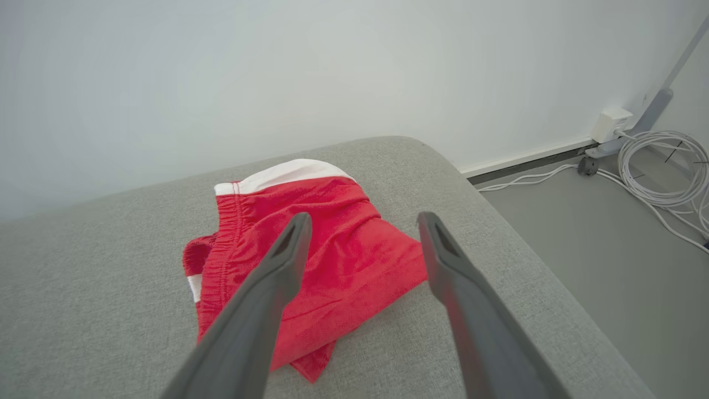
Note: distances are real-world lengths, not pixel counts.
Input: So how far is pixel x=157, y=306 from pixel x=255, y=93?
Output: about 0.358 metres
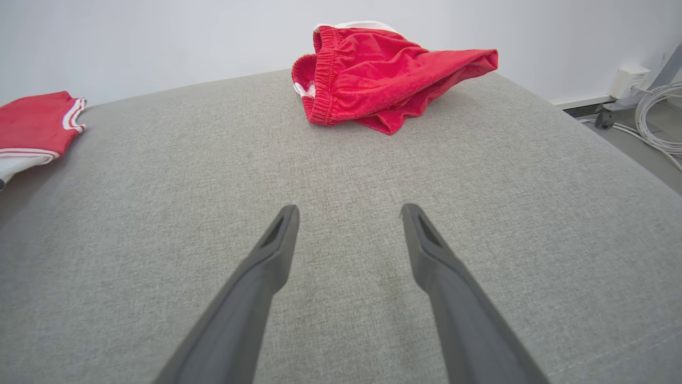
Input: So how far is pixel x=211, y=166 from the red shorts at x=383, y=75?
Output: about 0.176 metres
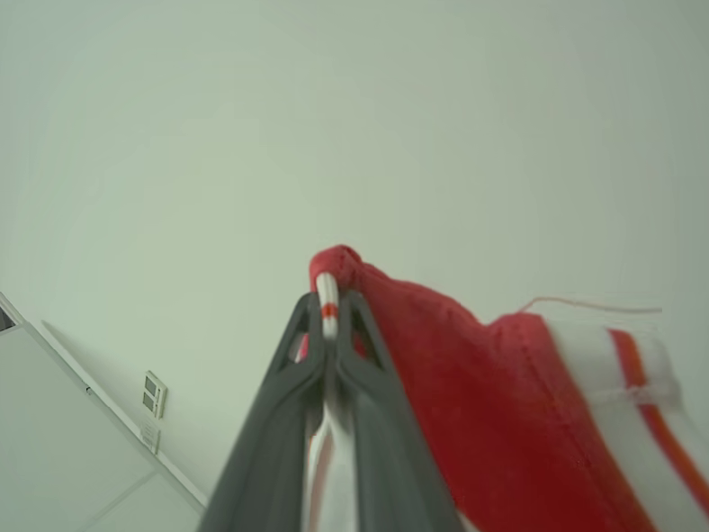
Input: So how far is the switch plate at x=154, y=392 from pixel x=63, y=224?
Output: about 0.469 metres
